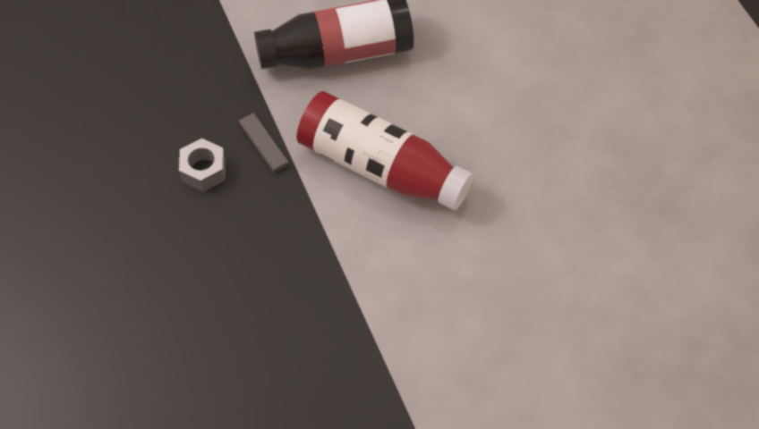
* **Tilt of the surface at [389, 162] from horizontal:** 40 deg
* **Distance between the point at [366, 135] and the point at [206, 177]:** 12.3 cm
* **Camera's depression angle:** 61 deg
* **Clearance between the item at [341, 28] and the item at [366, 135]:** 3.4 cm
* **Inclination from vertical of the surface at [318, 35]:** 60 deg
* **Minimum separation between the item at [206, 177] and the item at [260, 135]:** 2.5 cm
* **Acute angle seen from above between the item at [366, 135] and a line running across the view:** 30 deg
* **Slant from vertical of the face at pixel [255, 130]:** 90 deg
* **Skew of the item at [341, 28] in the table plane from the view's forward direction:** 75 deg
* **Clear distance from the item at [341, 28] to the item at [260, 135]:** 3.6 cm
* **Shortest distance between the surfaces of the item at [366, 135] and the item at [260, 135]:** 1.5 cm
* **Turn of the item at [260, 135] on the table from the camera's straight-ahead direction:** 34 deg
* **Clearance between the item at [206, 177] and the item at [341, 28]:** 7.7 cm
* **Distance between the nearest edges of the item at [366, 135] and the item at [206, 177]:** 5.6 cm
